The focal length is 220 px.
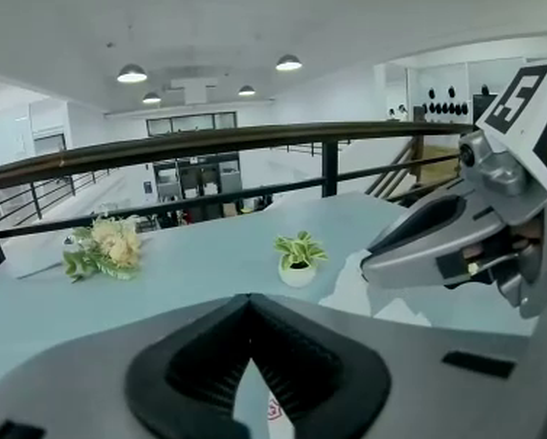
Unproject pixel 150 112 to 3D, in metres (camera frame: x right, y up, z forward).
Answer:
(-3.635, 3.103, 5.322)

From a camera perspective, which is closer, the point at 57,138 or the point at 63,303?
the point at 63,303

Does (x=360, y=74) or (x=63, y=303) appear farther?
(x=360, y=74)

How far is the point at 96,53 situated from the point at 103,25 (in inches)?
37.04

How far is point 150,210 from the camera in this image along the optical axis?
0.655 meters

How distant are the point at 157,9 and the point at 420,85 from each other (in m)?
5.404

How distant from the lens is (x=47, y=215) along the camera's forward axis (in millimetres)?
2307

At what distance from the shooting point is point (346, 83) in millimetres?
4392

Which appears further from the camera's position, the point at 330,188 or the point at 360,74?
the point at 360,74

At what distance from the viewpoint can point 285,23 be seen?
3383 millimetres

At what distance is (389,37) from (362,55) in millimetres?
801

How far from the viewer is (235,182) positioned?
7703 millimetres

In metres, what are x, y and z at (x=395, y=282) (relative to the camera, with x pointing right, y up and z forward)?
(0.083, -0.044, 0.143)

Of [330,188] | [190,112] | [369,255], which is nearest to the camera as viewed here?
[369,255]

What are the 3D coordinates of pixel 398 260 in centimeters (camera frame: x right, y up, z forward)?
(8.4, -2.9, 14.1)

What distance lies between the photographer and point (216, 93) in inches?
216.25

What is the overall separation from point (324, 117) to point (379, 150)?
7.773 feet

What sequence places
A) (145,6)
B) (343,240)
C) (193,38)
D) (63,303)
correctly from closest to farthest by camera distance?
(63,303) < (343,240) < (145,6) < (193,38)

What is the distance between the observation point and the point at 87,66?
2.812 m

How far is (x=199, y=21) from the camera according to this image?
2878 millimetres

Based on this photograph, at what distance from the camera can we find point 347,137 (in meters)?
0.861

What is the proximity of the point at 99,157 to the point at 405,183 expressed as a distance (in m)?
4.334

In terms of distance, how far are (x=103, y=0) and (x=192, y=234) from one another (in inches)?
158.22
